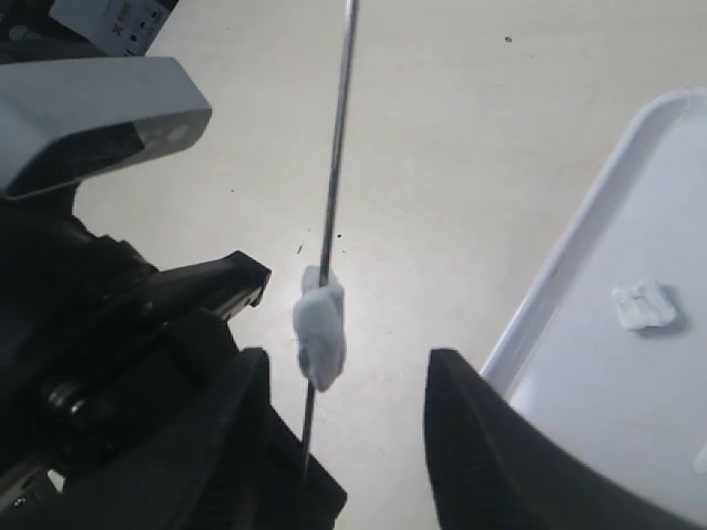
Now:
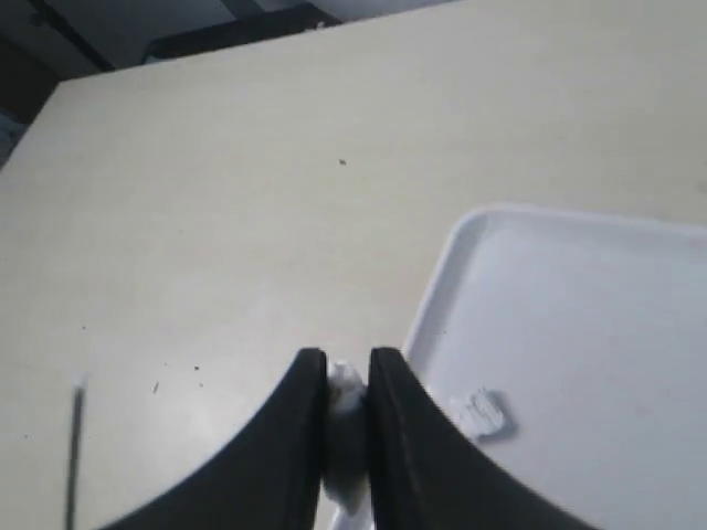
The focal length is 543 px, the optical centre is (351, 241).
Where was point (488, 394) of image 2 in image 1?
[660, 287]
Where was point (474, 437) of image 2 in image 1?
[638, 326]
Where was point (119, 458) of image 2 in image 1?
[264, 307]
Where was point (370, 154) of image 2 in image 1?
[543, 31]
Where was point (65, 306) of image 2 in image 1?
[216, 171]
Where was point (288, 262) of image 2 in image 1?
[439, 142]
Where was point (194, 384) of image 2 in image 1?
[337, 250]
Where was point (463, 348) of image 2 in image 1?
[634, 239]
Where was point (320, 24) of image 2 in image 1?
out of view
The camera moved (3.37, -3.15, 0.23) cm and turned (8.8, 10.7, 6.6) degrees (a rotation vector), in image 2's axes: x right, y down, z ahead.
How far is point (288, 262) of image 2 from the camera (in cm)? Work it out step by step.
Same point in image 1: (439, 142)
Lens distortion: small
Without the rotation = (439, 142) rotated by (-8.8, -10.7, -6.6) degrees = (329, 224)
Disparity in x = 329 - 288 = 41 px
Pixels from centre = 329 - 351 = -22 px
Depth = (focal length · move right - pixels from centre · move ahead) / disparity = (543 · 3.37 - (-22) · 0.23) / 41 = (1829.91 - (-5.06)) / 41 = 1834.97 / 41 = 44.8 cm
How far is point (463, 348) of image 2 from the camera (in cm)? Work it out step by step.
Same point in image 1: (634, 239)
Lens distortion: small
Without the rotation = (634, 239) rotated by (-8.8, -10.7, -6.6) degrees = (519, 295)
Disparity in x = 519 - 463 = 56 px
Pixels from centre = 519 - 351 = 168 px
Depth = (focal length · move right - pixels from centre · move ahead) / disparity = (543 · 3.37 - 168 · 0.23) / 56 = (1829.91 - 38.64) / 56 = 1791.27 / 56 = 32.0 cm
